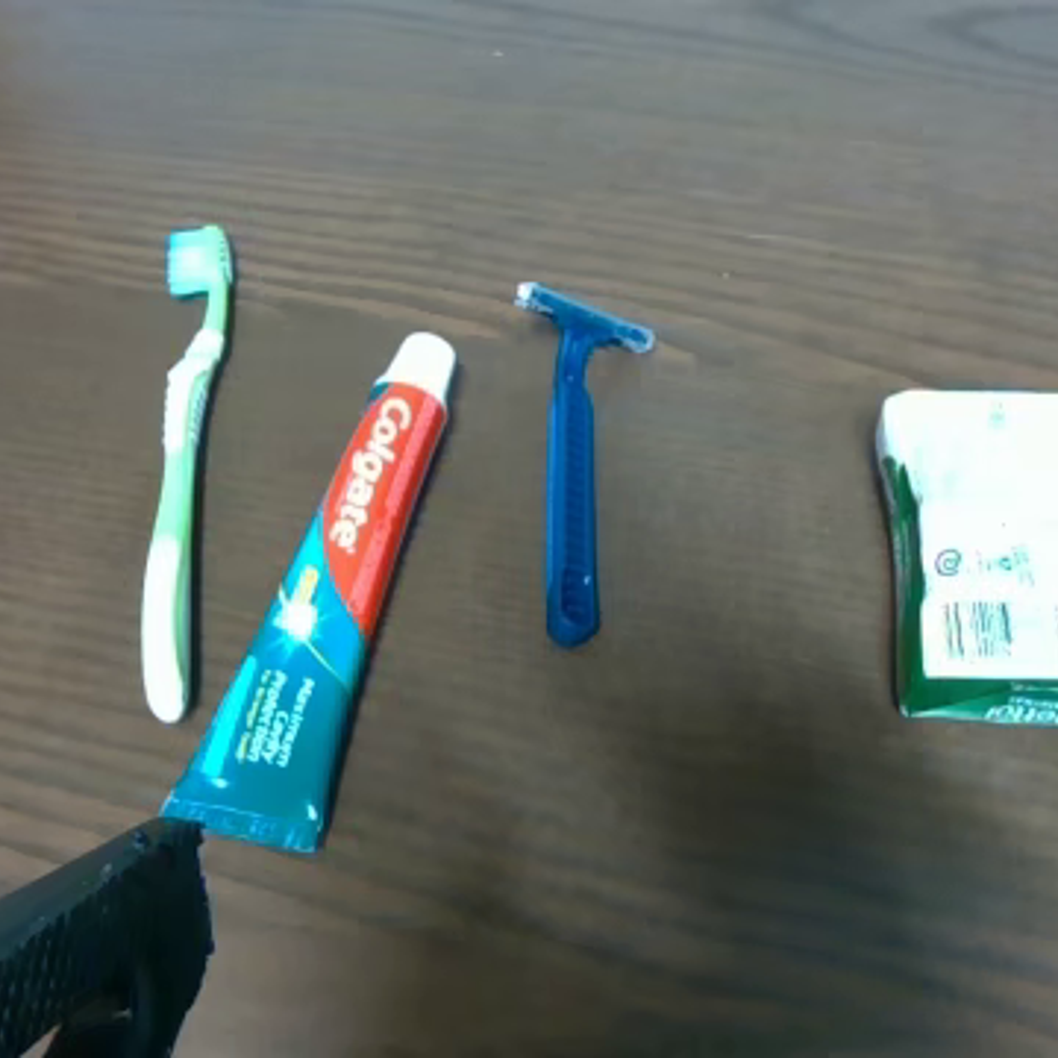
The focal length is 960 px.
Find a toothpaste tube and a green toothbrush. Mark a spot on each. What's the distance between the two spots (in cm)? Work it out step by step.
Toothpaste tube: at (260, 783), depth ≈ 20.4 cm
Green toothbrush: at (201, 274), depth ≈ 31.1 cm
Gap across the image ≈ 15.1 cm
Depth gap = 31.1 − 20.4 = 10.7 cm
Distance = √(gap across the image² + depth gap²) = √(15.1² + 10.7²) = 18.5 cm
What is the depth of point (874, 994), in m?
0.19
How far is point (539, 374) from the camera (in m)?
0.30
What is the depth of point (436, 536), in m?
0.26
